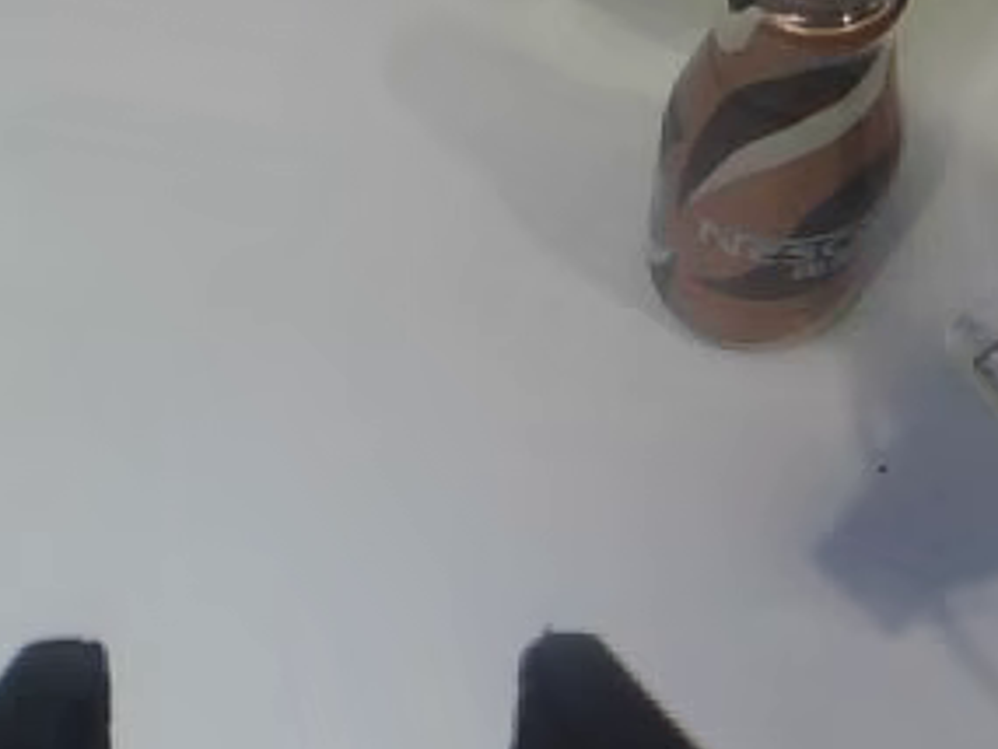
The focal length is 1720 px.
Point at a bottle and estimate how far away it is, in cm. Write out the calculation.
Position in the image: (782, 127)
Endpoints: (683, 72), (895, 99)
Span in pixels = √((895 - 683)² + (99 - 72)²) = 214 px
Real span ≈ 4.6 cm
Depth = focal length · real span / span in pixels = 1720 · 4.6 / 214 = 37.0 cm
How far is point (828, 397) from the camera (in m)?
0.462
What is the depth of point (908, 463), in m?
0.451
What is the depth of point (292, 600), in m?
0.458
